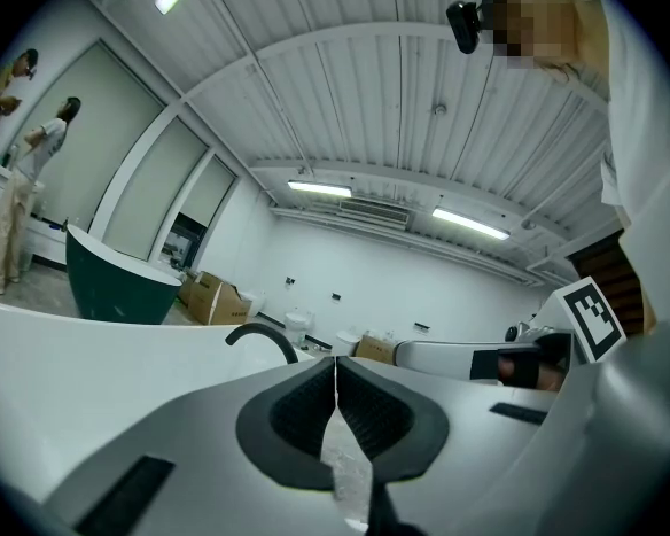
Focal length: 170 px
farther from lens, the spot at pixel (430, 210) or the spot at pixel (410, 214) = The spot at pixel (410, 214)
depth at the spot at pixel (396, 292) = 10.7 feet
nearer the camera, the spot at pixel (477, 178) or the spot at pixel (329, 164) = The spot at pixel (477, 178)
the spot at pixel (279, 172) distance to camera = 10.1 feet
